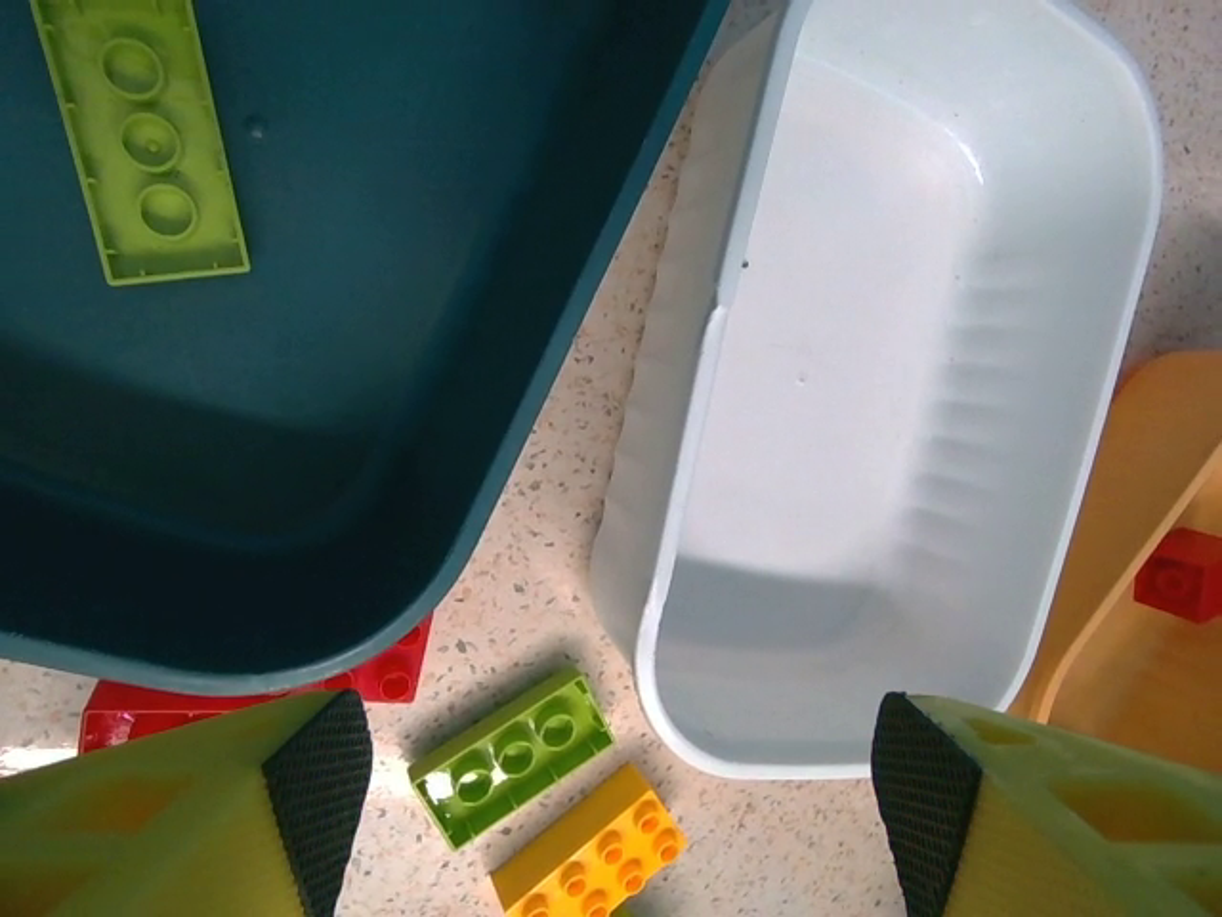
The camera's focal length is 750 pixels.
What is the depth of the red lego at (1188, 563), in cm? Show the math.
Actual size ≈ 4.6 cm
Edges: (1172, 615), (1199, 531)
Size in the image = √((1199 − 1172)² + (615 − 531)²) = 88 px
Depth = focal length × actual size ÷ size in the image = 750 × 4.6 ÷ 88 = 39.2 cm
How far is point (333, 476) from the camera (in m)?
0.215
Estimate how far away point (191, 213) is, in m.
0.182
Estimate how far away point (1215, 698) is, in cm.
37.1
